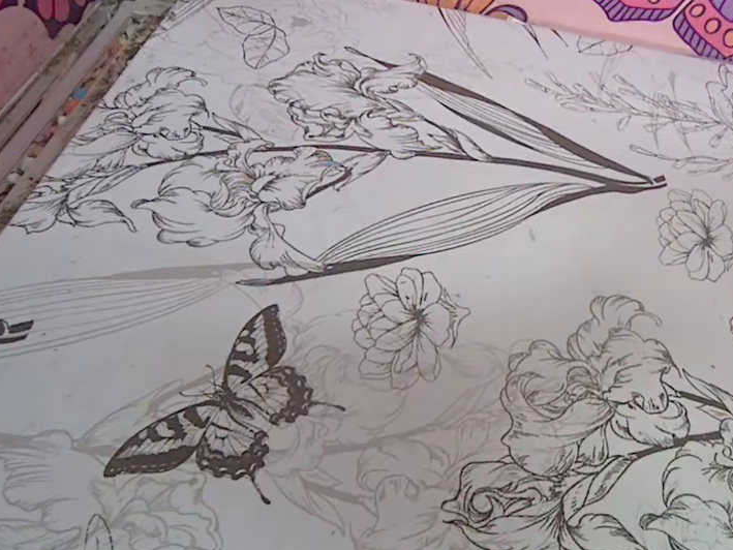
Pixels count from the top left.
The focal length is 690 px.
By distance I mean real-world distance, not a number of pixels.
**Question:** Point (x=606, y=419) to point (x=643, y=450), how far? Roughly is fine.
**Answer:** about 22 mm

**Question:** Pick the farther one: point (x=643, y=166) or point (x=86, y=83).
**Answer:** point (x=86, y=83)

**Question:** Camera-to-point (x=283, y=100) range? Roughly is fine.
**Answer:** about 454 mm

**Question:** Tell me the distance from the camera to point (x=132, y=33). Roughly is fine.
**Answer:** about 505 mm

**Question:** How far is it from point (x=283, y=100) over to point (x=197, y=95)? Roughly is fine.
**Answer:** about 49 mm

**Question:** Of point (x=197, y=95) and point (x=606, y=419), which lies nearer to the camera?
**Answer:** point (x=606, y=419)

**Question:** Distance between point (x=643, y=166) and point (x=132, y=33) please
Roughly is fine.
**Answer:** about 340 mm

